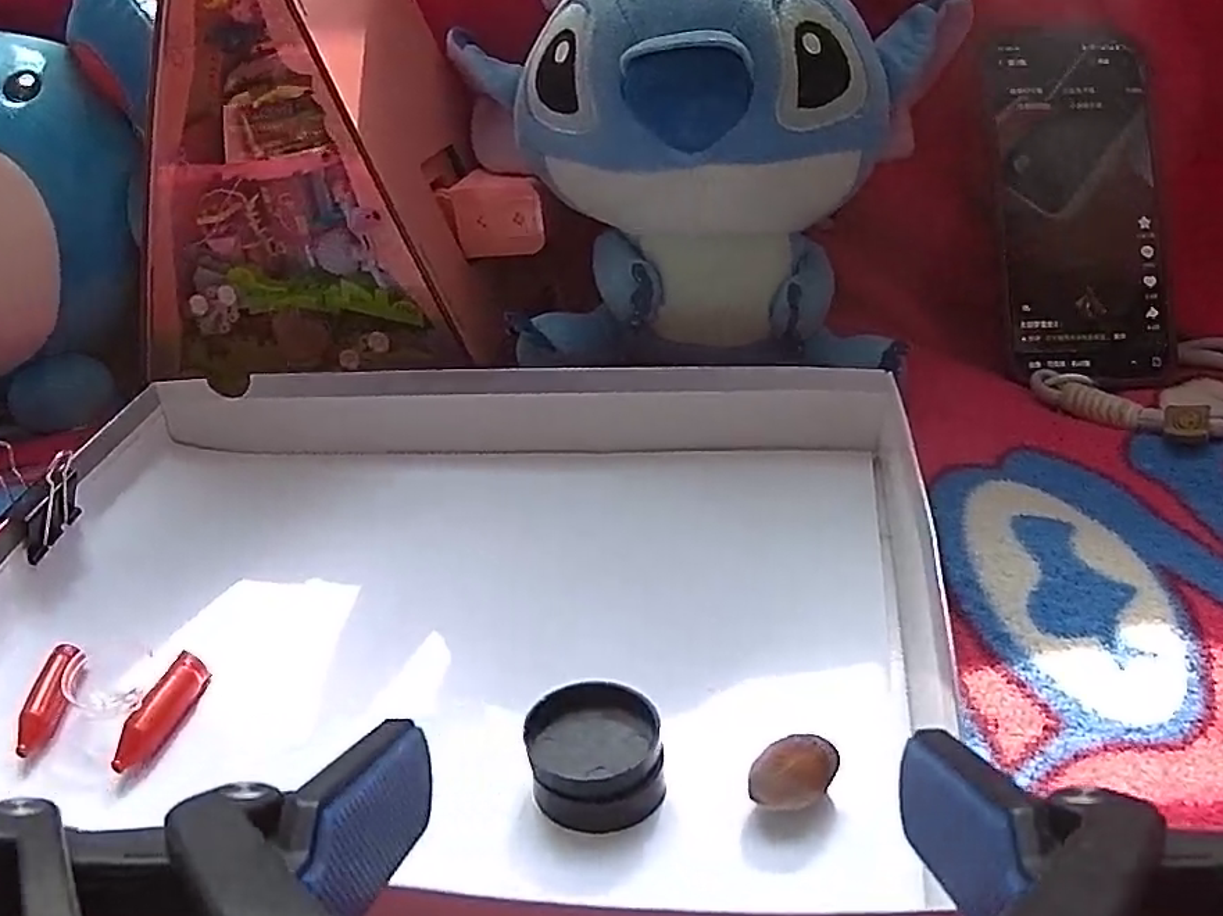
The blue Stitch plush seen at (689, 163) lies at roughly 36 cm from the camera.
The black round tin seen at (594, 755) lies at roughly 24 cm from the camera.
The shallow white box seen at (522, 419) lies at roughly 38 cm from the camera.
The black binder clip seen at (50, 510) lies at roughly 32 cm from the camera.
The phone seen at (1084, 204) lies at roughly 42 cm from the camera.
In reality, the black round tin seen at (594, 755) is 3 cm wide.
